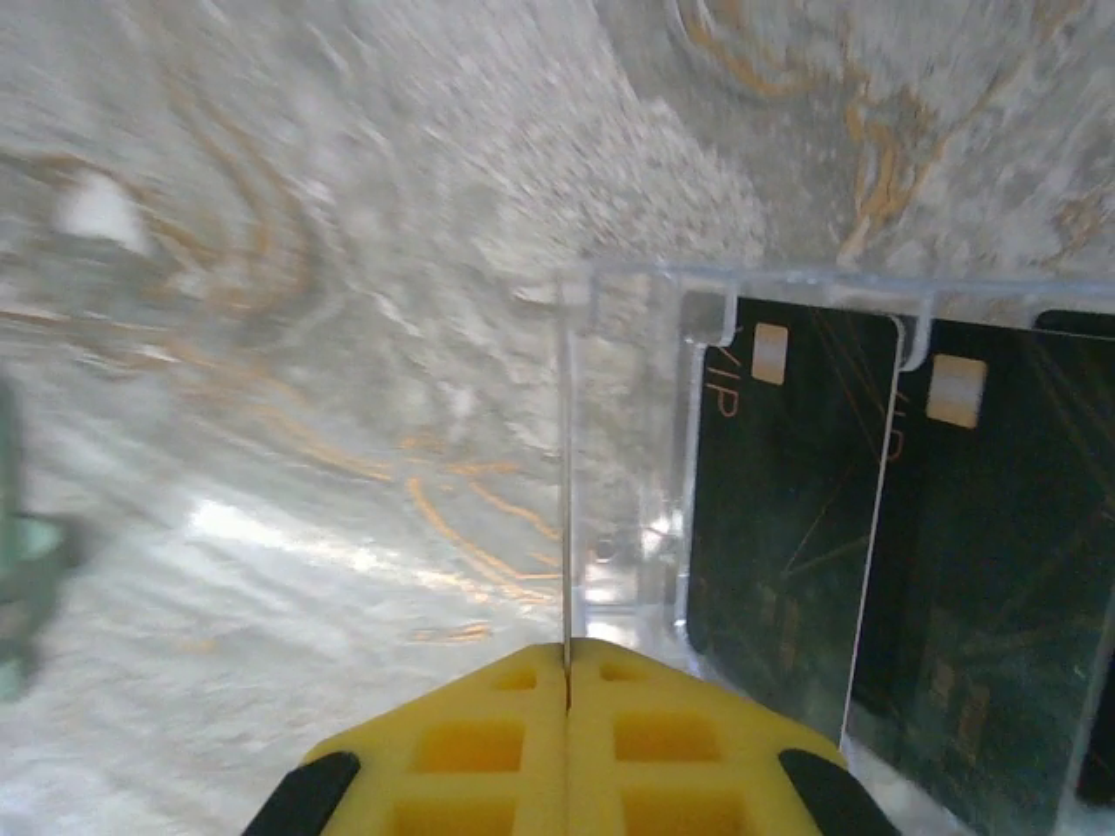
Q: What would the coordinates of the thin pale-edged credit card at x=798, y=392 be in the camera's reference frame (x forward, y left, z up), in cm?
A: (12.5, -4.4, 0.5)
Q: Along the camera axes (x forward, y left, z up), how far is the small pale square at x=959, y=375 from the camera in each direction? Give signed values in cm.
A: (10.9, -6.4, 0.7)
